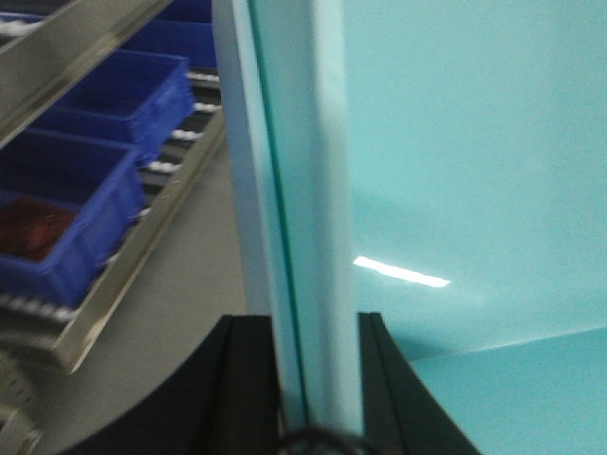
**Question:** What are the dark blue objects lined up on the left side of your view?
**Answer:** They are open plastic bins sitting on a roller conveyor.

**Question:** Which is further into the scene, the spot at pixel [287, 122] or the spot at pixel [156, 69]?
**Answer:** Between the spot at pixel [287, 122] and the spot at pixel [156, 69], the object deeper in the scene is the spot at pixel [156, 69].

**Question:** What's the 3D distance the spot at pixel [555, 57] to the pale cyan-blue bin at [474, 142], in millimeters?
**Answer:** Measured in 3D, the distance from the spot at pixel [555, 57] to the pale cyan-blue bin at [474, 142] is 49 mm.

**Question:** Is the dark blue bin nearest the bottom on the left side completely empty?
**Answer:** No, there is something reddish-brown inside it.

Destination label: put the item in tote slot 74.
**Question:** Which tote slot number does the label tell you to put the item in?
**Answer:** The label says to put it in tote slot 74.

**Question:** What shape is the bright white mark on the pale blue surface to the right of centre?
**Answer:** It is a thin, slanted strip.

